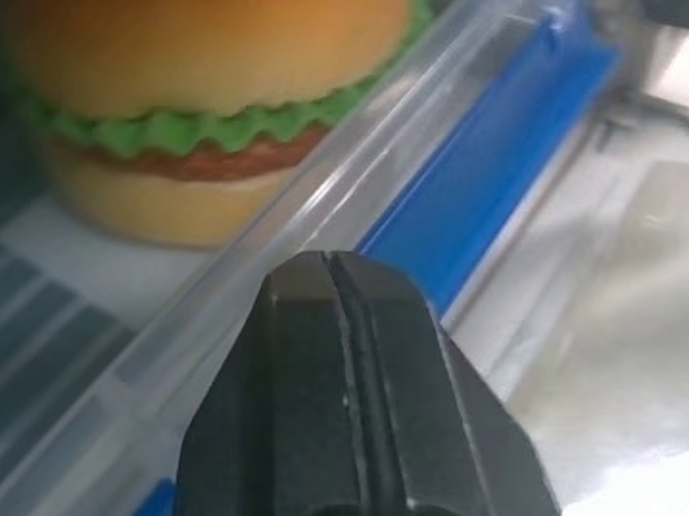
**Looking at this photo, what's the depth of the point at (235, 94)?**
Maybe 16.7 centimeters.

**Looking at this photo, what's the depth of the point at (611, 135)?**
Maybe 25.9 centimeters.

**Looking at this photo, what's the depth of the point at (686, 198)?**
Maybe 24.1 centimeters.

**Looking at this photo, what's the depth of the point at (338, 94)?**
Maybe 17.9 centimeters.

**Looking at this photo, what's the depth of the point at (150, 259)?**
Maybe 19.8 centimeters.

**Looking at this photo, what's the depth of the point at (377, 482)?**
Maybe 6.1 centimeters.

